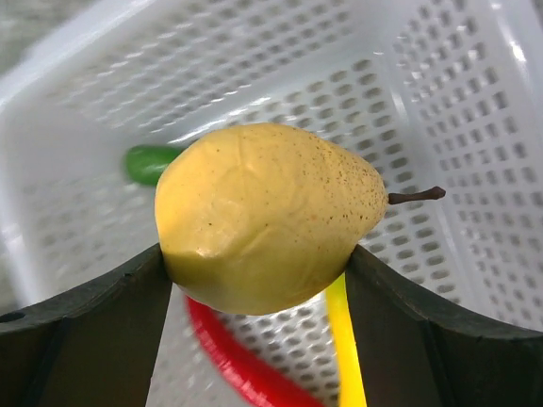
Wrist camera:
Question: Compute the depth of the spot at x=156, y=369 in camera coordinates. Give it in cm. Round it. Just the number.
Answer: 25

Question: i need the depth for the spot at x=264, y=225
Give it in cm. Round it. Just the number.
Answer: 11

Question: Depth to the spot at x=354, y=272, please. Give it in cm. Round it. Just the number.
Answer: 13

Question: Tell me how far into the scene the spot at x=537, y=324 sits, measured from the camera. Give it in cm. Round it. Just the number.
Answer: 17

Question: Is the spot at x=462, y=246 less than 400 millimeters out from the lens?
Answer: Yes

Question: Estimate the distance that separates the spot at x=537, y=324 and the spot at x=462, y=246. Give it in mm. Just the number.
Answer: 60

